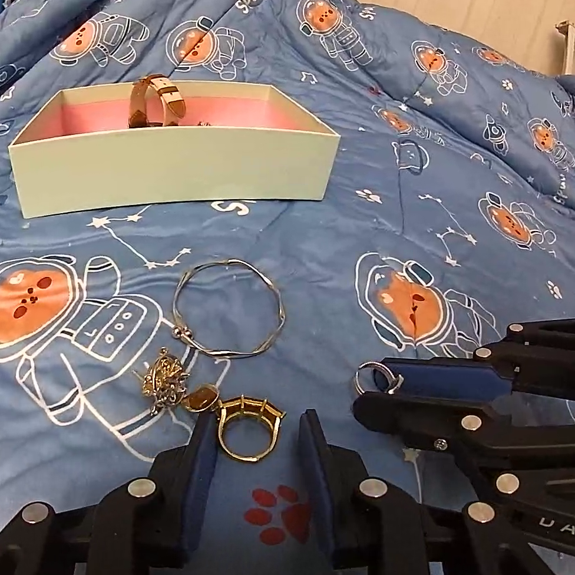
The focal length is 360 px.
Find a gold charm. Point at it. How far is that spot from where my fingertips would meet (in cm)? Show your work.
Where the fingertips would meet: pixel (259, 421), depth: about 13.1 cm
Gold charm: pixel (164, 381), depth: about 12.4 cm
Forward = object depth - fingertip depth = 12.4 - 13.1 = -0.7 cm
Right of the fingertips: about -3.4 cm
Down from the fingertips: about -1.6 cm
Straight-line distance = sqrt(forward^2 + right^2 + down^2) = sqrt((-0.7)^2 + (-3.4)^2 + (-1.6)^2) = 3.8 cm
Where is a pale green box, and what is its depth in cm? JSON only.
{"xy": [151, 165], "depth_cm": 18.3}
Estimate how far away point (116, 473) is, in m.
0.101
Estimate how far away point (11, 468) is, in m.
0.091
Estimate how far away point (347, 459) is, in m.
0.093
